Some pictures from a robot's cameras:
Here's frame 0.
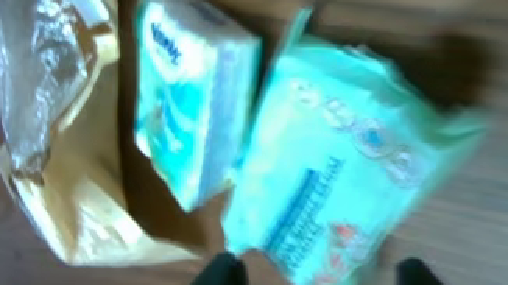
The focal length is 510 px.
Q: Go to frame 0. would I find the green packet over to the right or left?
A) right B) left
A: A)
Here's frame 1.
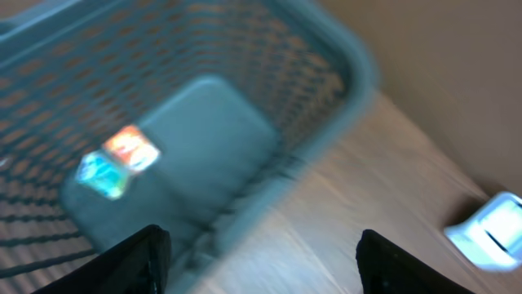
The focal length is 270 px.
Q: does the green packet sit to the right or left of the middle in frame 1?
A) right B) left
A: B)
